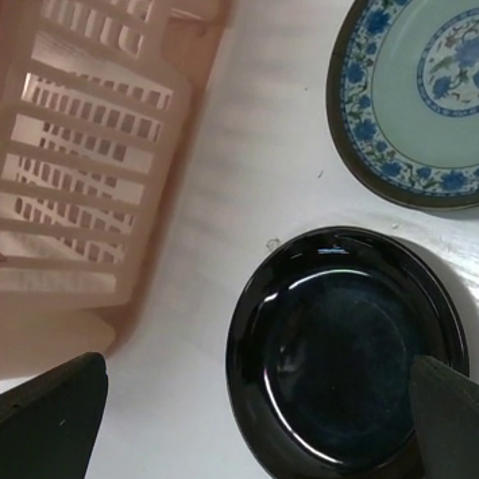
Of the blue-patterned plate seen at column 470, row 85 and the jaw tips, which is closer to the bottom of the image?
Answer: The jaw tips
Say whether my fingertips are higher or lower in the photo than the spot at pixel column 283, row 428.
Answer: Higher
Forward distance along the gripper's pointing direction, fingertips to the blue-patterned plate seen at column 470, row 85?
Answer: 167 millimeters
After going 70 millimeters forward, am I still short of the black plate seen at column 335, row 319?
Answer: Yes
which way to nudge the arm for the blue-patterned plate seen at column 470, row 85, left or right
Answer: Right
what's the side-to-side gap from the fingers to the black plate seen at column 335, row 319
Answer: Right by 38 millimeters
